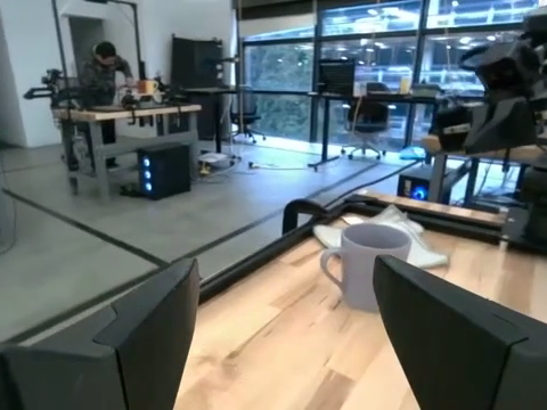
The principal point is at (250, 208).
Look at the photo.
> To reach the handle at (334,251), what x, y, z offset in meters should be added to the fingertip position? Axes are the camera's: x right, y down, z forward.
(0.103, 0.039, 0.393)
> What would the coordinates of the mug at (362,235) be in the camera's reference frame (x right, y down, z forward), in meters?
(0.158, 0.037, 0.522)
